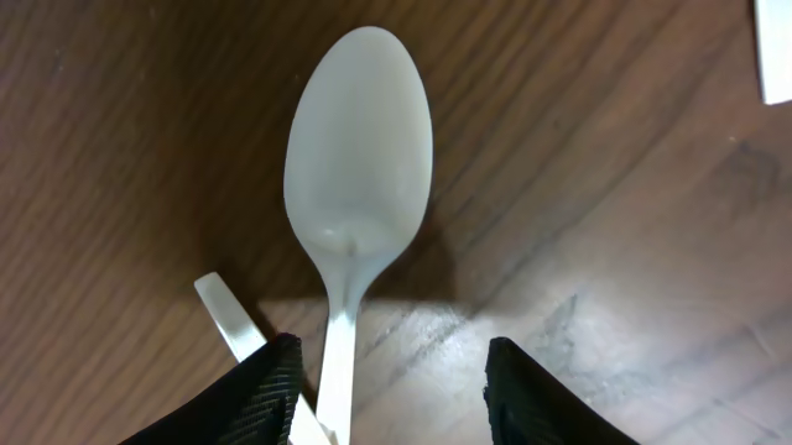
How far the fingers are from the white spoon at pixel (x=359, y=147)?
(1) 180 millimeters
(2) 326 millimeters
(3) 55 millimeters
(4) 100 millimeters
=> 3
